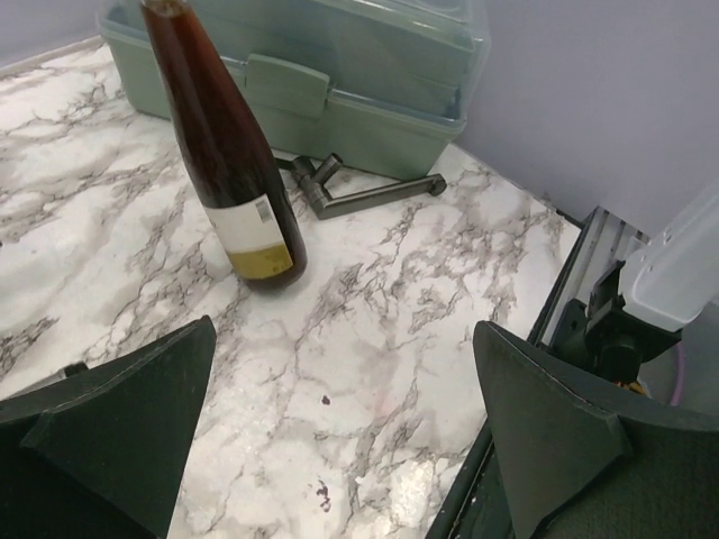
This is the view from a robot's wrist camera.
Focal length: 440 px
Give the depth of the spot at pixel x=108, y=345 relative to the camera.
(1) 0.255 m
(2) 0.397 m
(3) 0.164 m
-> 2
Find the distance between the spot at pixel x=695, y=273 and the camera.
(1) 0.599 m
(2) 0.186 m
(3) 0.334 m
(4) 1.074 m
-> 3
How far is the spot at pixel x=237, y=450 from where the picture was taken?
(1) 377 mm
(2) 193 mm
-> 1
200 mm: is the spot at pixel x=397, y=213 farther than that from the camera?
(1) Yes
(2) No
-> 1
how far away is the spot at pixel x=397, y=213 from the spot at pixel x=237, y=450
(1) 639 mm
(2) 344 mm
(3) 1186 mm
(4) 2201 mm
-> 2
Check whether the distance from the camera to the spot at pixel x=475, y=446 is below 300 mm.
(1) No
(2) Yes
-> 1
